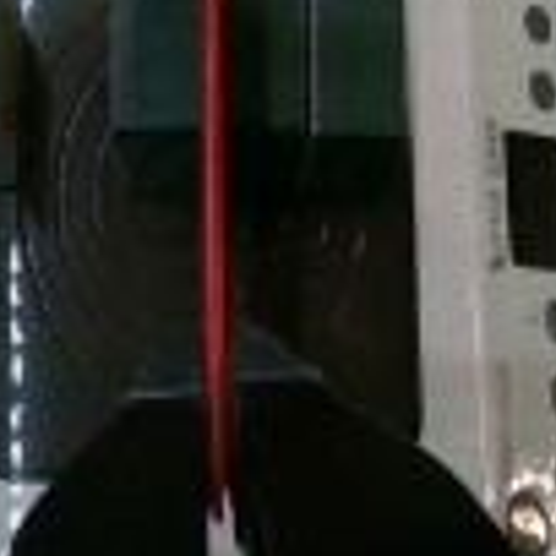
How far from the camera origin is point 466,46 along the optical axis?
9.52 inches

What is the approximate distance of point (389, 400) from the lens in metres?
0.22

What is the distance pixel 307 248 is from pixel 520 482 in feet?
0.23

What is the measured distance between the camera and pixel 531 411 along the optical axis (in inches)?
8.96

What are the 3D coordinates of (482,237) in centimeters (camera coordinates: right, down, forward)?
(5.4, -0.8, 23.2)

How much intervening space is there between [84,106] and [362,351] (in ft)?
0.29

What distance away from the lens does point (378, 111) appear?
0.619 ft

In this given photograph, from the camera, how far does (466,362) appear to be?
0.741 ft

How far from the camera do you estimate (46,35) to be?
226 millimetres

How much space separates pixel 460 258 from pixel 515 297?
1.6 centimetres

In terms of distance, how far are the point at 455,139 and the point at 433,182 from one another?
0.038 ft

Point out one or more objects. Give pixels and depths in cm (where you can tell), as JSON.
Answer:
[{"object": "white board", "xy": [531, 46], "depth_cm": 24.7}, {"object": "sushi roll", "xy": [171, 62]}]

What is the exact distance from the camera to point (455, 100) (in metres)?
0.24

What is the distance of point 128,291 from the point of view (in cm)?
21.9

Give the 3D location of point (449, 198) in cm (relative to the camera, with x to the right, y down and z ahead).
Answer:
(4.5, -1.6, 23.3)
